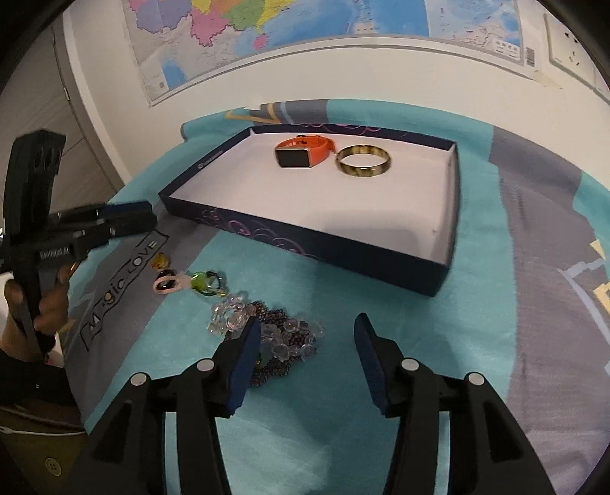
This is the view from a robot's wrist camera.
From the lens, pixel column 352, row 215 is about 0.19 m away.
Along the camera's viewing axis, pixel column 396, row 248 is 0.16 m out.
The camera is separated from pixel column 403, row 182 by 0.20 m.
Looking through the camera, pixel column 422, row 331 is about 0.12 m away.
Checking pixel column 143, row 312 against pixel column 352, row 433, the farther from the camera turns out to be pixel column 143, row 312.
Pixel column 288, row 277 sits 0.16 m from the camera.
Pixel column 352, row 433 lies at a distance from pixel column 352, row 215 of about 0.16 m.
